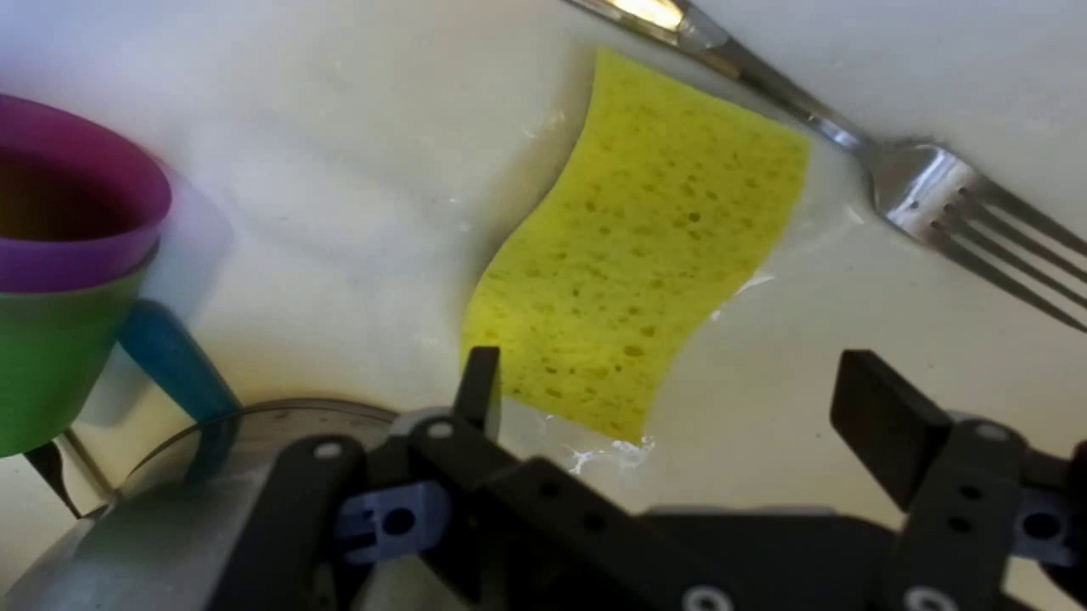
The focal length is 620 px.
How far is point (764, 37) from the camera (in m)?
0.192
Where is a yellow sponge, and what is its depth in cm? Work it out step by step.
Position in the image: (650, 232)
Edges: (550, 412), (712, 98)
Size in the image = √((712 − 550)² + (412 − 98)²) = 353 px
Actual size ≈ 11.5 cm
Distance = focal length × actual size / size in the image = 620 × 11.5 / 353 = 20.2 cm
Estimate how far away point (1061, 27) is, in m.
0.186
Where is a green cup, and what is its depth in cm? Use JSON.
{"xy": [58, 325], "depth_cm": 18.4}
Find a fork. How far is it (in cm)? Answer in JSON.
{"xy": [937, 198], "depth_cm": 19.9}
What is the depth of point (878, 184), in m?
0.201
